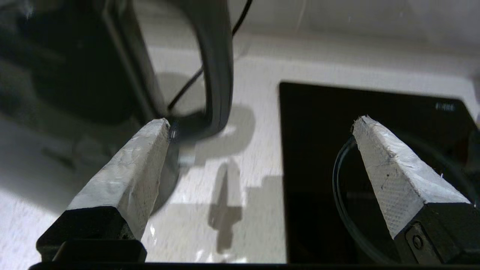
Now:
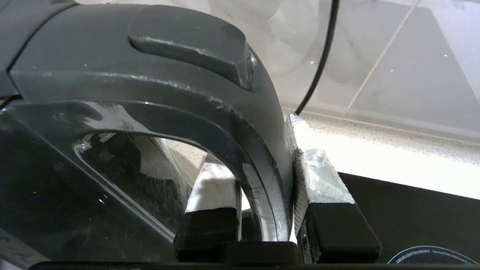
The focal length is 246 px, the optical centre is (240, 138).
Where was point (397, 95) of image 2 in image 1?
out of view
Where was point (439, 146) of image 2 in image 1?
[384, 53]
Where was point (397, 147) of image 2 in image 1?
[347, 57]
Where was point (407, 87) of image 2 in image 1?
out of view
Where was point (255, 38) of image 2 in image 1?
out of view
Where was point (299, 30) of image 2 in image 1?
out of view
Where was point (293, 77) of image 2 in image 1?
out of view
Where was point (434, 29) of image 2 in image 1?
out of view
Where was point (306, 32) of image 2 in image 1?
out of view
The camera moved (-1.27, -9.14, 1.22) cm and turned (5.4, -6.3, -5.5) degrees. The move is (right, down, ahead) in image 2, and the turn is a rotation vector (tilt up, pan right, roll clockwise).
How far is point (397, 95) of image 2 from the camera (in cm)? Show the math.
In image 1: out of view, so can't triangulate
Depth ~ 31.4 cm
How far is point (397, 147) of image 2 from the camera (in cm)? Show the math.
In image 1: (347, 57)
Lens distortion: small
With the camera's turn undone = (347, 57) rotated by (-5.4, 6.3, 5.5) degrees = (384, 90)
Shift in y = 90 - 147 = -57 px
Pixels from centre = 90 - 138 = -48 px
Depth = (focal length * move down - pixels from centre * move ahead) / shift = (246 * (-9.14) - (-48) * 1.22) / (-57) = (-2248.44 - (-58.56)) / (-57) = -2189.88 / (-57) = 38.4 cm
